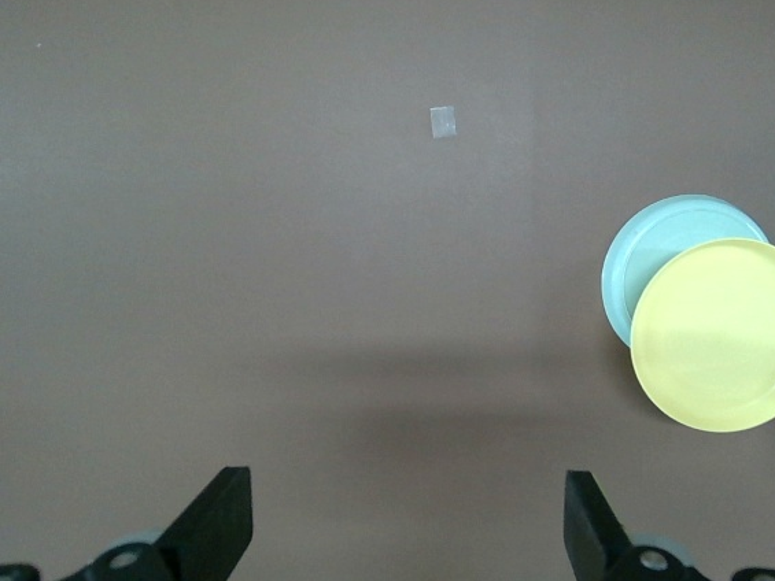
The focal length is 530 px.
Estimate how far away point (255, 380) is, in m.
0.566
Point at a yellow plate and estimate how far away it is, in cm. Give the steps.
Pixel: (730, 313)
Endpoints: (729, 239), (729, 430)
Apparent span = 430 − 239 = 191 px
Real span ≈ 17.8 cm
Distance from the camera = focal length × real span ÷ apparent span = 530 × 17.8 ÷ 191 = 49.4 cm
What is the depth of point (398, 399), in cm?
56.6
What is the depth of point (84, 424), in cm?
57.5
